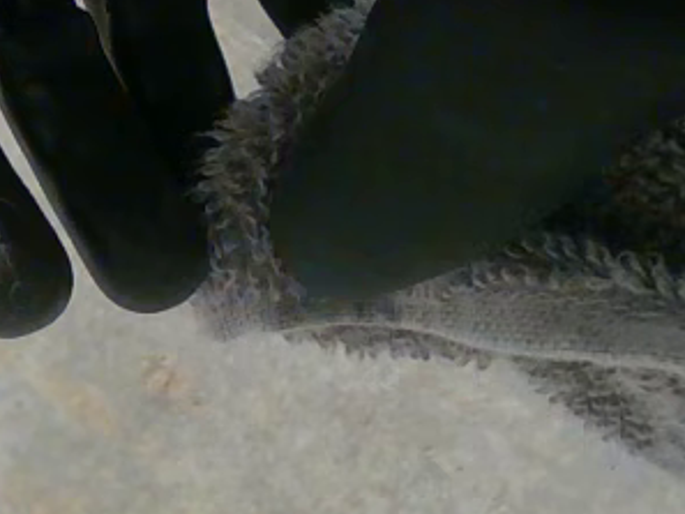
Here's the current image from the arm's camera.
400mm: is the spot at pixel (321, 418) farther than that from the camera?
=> Yes.
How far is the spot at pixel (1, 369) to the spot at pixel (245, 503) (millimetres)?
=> Approximately 220mm.
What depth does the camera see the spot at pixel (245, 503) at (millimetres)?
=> Approximately 693mm.
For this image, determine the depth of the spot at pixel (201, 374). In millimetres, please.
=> Approximately 702mm.
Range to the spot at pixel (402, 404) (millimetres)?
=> Approximately 713mm.
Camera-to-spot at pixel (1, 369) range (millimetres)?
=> Approximately 688mm.
